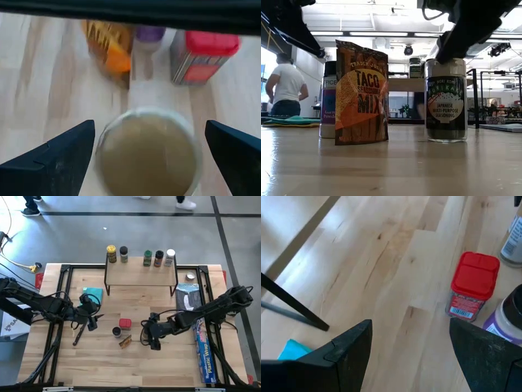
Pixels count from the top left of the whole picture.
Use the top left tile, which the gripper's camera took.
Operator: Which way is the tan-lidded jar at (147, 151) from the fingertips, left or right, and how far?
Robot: left 0.1 inches
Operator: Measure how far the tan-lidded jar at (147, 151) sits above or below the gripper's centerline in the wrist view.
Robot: down 0.3 inches
